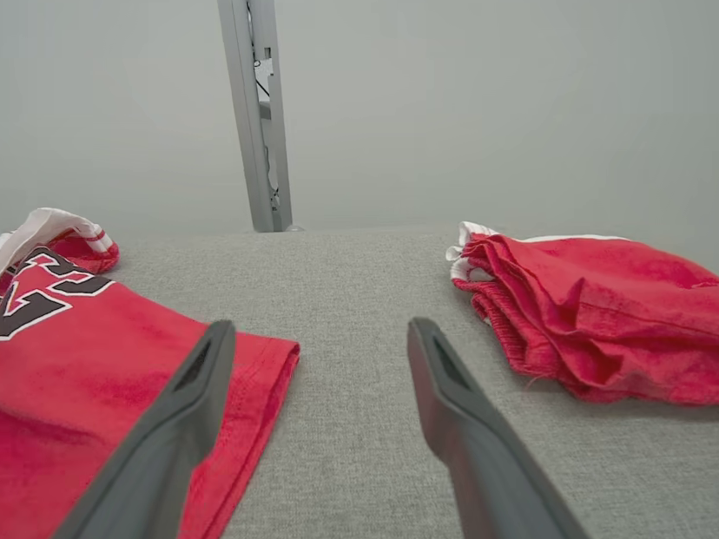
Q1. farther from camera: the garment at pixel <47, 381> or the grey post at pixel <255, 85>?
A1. The grey post.

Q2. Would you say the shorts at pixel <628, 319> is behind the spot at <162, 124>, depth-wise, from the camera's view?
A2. Nope.

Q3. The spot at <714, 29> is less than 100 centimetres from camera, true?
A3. Yep.

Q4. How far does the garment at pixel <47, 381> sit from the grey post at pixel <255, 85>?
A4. 53.0 centimetres.

